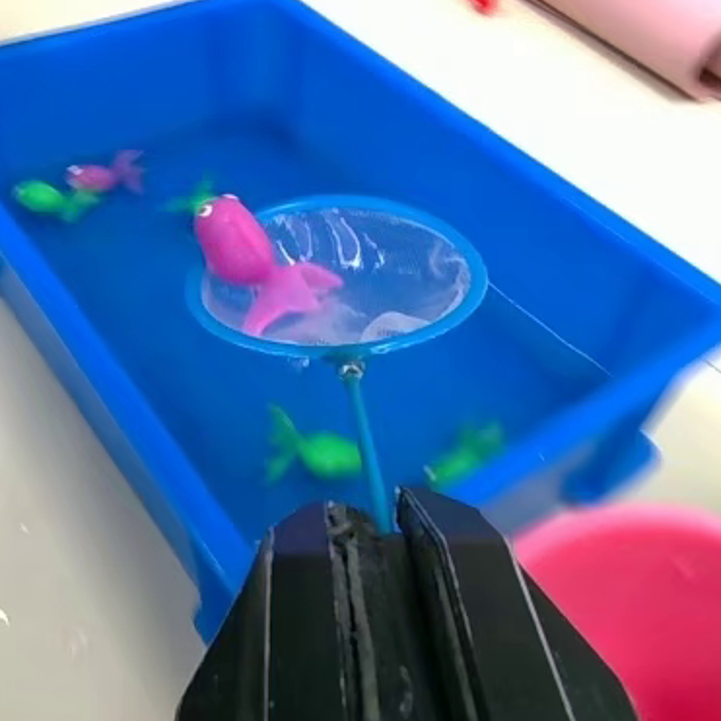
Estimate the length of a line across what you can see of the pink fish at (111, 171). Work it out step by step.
Physical span ≈ 3.6 cm
Edges: (67, 171), (142, 171)
Span in the image = 142 - 67 = 75 px
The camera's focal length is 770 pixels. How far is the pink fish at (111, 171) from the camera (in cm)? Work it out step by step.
Depth = focal length · physical span / span in the image = 770 · 3.6 / 75 = 37.0 cm
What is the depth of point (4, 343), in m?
0.326
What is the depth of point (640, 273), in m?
0.267
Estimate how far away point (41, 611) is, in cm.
25.7
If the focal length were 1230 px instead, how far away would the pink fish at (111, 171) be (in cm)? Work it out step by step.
Depth = focal length · physical span / span in the image = 1230 · 3.6 / 75 = 59.0 cm
